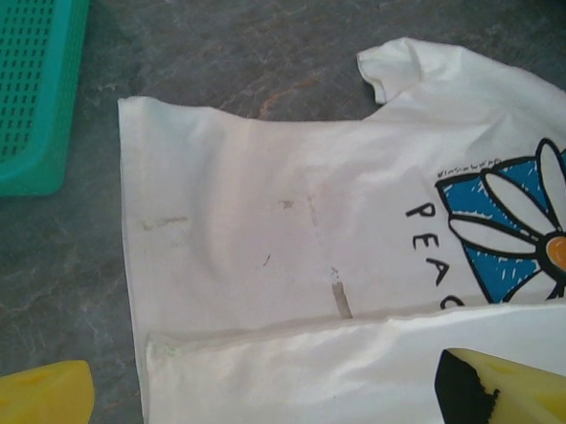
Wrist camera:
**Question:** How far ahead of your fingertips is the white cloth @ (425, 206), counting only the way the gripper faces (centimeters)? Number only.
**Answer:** 27.7

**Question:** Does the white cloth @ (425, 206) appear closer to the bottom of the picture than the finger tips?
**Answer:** no

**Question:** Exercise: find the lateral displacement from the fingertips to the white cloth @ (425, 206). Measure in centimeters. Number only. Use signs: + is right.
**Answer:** 16.0

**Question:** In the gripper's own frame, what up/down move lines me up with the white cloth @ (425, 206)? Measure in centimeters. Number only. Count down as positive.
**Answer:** 6.7

